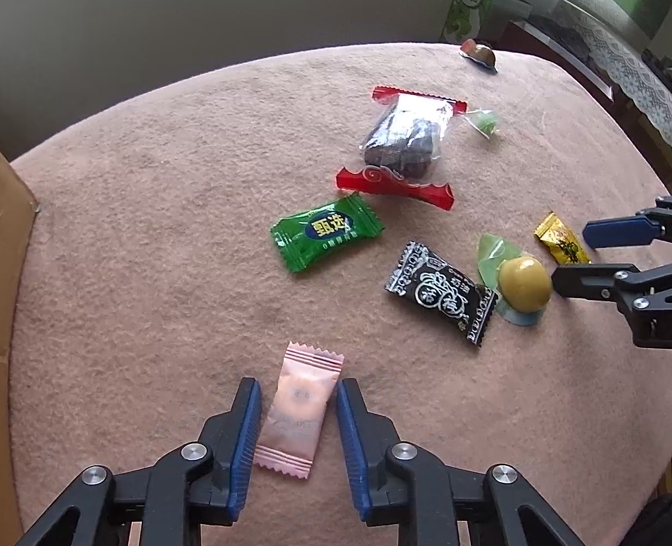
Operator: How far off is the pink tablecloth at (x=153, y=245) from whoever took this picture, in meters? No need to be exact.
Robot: 0.13 meters
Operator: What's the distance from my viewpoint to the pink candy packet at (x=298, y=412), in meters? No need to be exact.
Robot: 0.11 meters
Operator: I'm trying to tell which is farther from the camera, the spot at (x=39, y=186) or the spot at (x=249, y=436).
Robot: the spot at (x=39, y=186)
